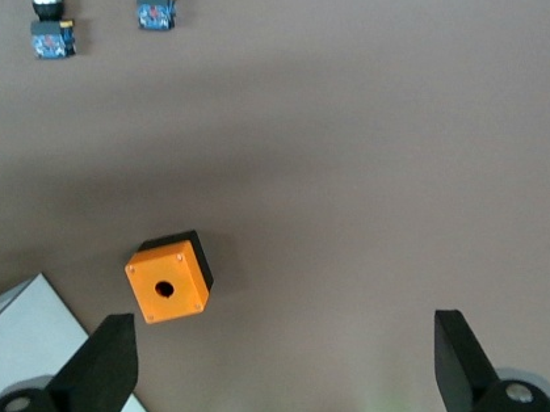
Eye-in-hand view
What's the minimum gripper opening that fits around the small orange box in mm? Roughly is fine. Answer in JSON.
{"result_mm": 90}
Tell me how far into the scene the small orange box sits, measured from the camera. Measure in mm. Roughly is fine. Answer in JSON.
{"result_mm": 581}
